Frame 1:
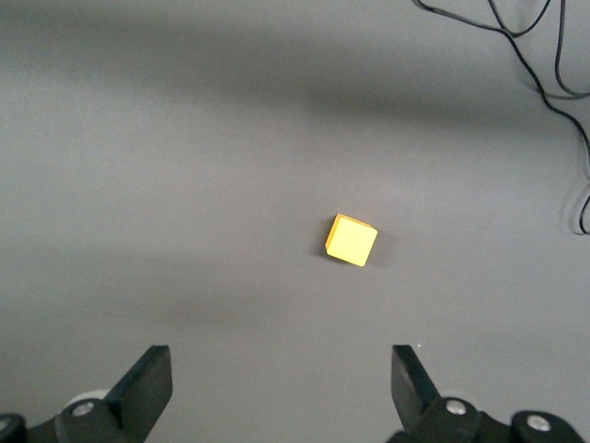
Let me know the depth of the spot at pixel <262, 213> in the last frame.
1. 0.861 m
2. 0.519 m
2. 0.519 m
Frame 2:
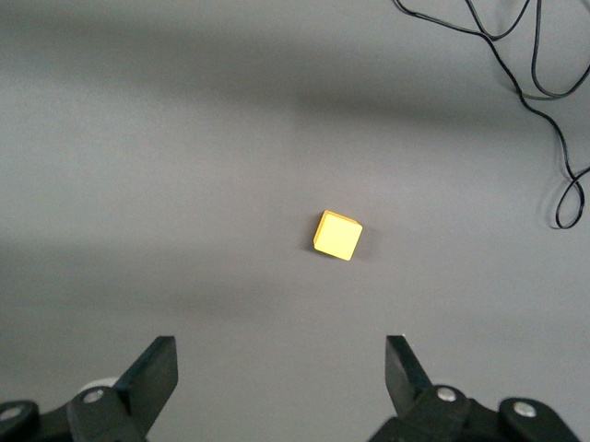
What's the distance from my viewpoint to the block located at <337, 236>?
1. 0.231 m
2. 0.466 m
2. 0.466 m
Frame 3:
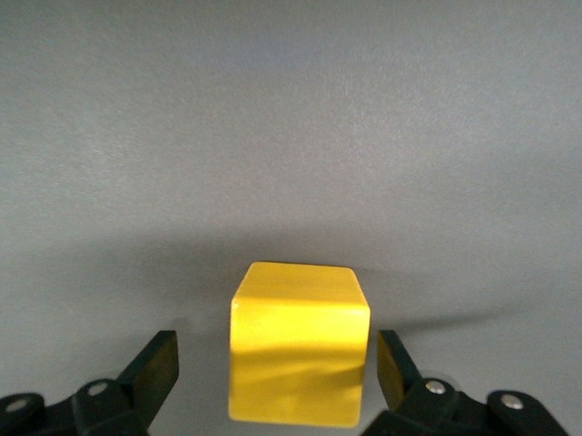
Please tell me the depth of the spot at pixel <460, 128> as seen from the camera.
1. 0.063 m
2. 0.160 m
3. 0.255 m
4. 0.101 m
2. 0.160 m
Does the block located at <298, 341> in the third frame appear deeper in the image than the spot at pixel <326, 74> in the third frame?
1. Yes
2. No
2. No
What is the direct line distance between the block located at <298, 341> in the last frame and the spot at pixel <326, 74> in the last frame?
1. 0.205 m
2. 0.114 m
2. 0.114 m
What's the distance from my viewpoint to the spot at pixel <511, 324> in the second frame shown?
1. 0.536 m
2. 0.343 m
1. 0.536 m
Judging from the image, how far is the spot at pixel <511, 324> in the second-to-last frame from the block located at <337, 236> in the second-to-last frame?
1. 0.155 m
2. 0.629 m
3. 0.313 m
3. 0.313 m
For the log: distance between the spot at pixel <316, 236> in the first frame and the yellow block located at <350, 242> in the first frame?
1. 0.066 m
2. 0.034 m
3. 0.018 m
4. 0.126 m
1. 0.066 m
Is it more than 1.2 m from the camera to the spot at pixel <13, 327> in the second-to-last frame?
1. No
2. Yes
1. No
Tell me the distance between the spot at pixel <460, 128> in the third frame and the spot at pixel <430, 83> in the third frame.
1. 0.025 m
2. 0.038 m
1. 0.025 m
